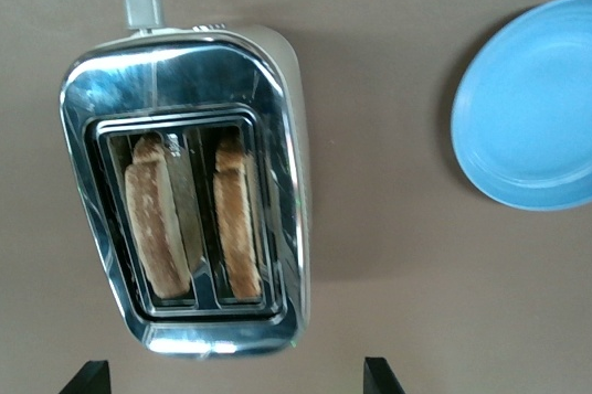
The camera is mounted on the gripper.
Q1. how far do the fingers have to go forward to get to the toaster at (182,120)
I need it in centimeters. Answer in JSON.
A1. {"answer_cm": 11.1}

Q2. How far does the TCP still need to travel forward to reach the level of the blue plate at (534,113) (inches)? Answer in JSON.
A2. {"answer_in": 10.2}

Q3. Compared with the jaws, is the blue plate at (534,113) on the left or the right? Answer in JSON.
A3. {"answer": "right"}

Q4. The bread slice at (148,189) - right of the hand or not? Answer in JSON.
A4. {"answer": false}

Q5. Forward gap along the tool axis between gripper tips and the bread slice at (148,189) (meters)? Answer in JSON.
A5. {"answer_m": 0.092}

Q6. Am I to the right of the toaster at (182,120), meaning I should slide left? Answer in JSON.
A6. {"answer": true}

